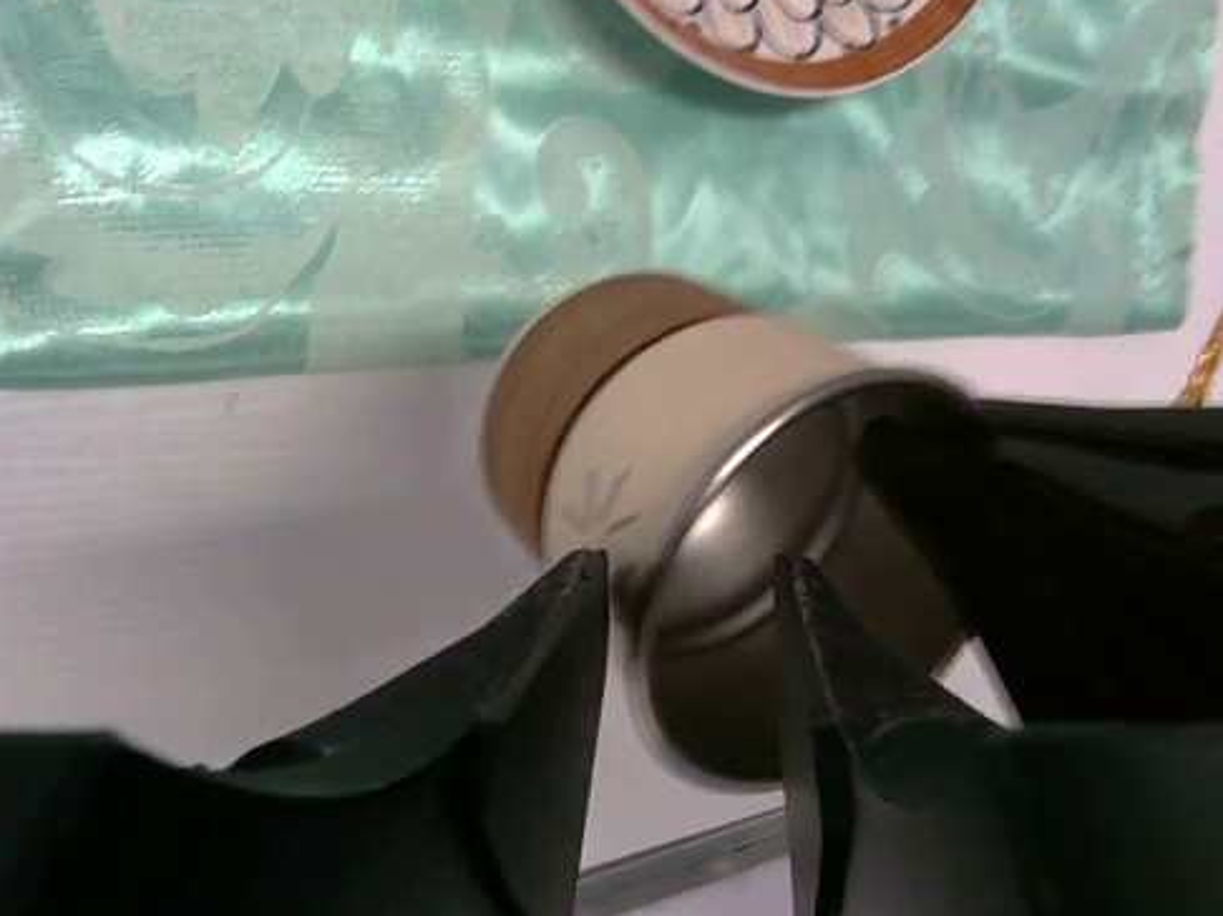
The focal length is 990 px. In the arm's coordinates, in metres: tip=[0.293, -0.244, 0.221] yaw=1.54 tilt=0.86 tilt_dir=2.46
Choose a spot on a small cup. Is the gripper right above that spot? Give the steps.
Small cup: pixel (673, 429)
Where the gripper would land: (350, 395)
Gap right in the image ~ 0.003 m
Gap up in the image ~ 0.021 m, after correcting for the viewing angle (in raw pixels, the point is below the landing spot)
Image right, in the arm's axes = (cos(yaw), sin(yaw)) = (cos(1.54), sin(1.54)) = (0.031, 1.000)
Image up, in the arm's axes = (-sin(yaw), cos(yaw)) = (-1.000, 0.031)
Move = gap right * image right + gap up * image up = 0.003 * (0.031, 1.000) + 0.021 * (-1.000, 0.031) = (-0.021, 0.004) m
Target = tip + move = (0.293, -0.244) + (-0.021, 0.004) = (0.272, -0.240) m
Length of the move = sqrt((-0.021)**2 + 0.004**2) = 0.021 m
Lined up (within 0.02 m)? 0.021 >= 0.02, so no
